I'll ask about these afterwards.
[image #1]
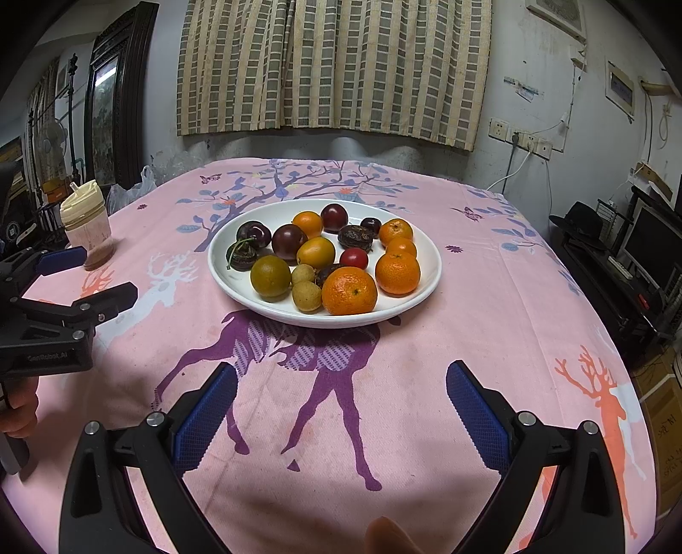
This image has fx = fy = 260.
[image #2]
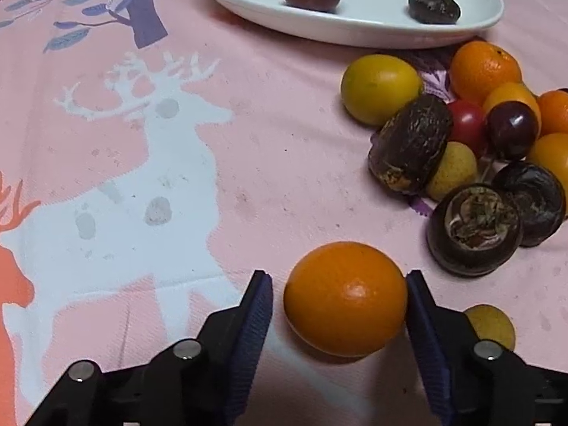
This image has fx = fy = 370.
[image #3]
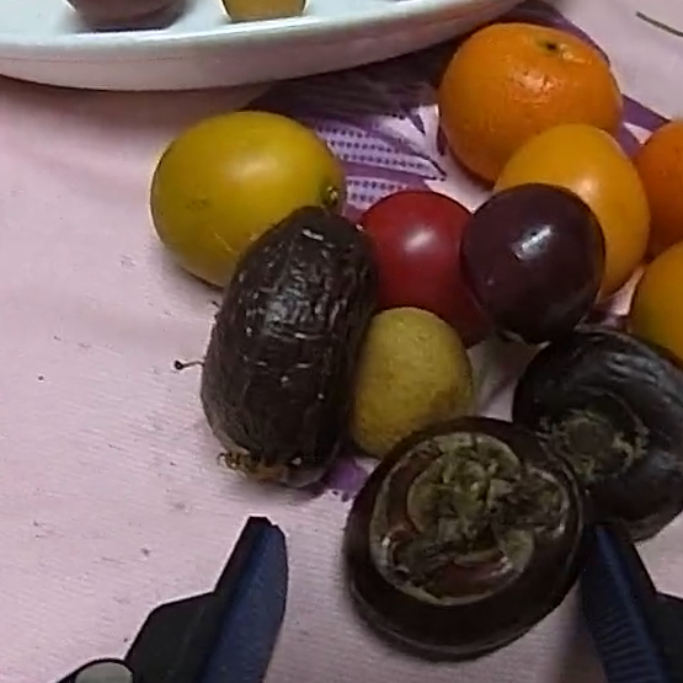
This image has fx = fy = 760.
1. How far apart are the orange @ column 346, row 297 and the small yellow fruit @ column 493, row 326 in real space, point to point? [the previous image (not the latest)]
They're about 5 cm apart.
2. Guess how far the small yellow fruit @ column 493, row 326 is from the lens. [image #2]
Looks like 11 cm.
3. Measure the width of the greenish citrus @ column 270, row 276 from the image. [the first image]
Around 4 cm, I'd say.
